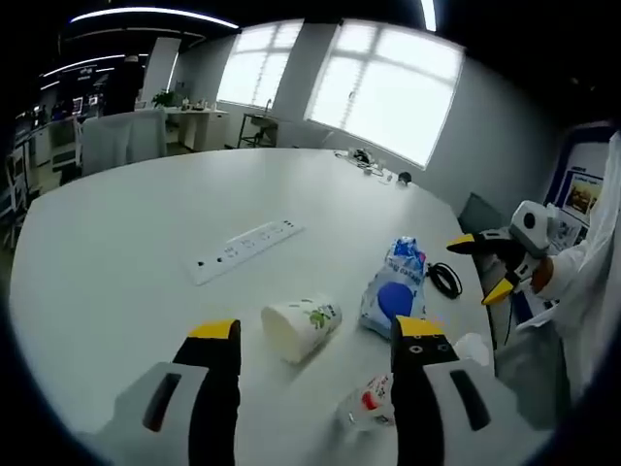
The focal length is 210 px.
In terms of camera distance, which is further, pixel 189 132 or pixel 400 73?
pixel 189 132

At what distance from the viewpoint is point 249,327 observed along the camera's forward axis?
23.3cm

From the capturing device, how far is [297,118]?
2.615 metres

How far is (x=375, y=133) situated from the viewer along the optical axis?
2.218 meters

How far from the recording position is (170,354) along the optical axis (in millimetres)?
156

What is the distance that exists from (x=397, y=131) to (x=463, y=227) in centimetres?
132.9

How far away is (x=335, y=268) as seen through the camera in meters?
0.390

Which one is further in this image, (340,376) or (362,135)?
(362,135)

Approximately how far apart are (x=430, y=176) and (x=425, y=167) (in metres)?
0.114

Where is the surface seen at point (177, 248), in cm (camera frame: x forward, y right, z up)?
(29.3, -24.0, -3.1)

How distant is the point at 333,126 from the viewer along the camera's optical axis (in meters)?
2.434

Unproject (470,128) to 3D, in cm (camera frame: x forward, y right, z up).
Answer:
(156.8, 170.4, 112.4)

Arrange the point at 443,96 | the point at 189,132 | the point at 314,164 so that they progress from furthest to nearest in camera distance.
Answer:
1. the point at 189,132
2. the point at 443,96
3. the point at 314,164

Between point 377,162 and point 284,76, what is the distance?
2125mm

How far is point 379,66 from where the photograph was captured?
1.852 metres

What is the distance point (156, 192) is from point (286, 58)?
3.299 metres

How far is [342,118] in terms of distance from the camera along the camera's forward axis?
7.744ft
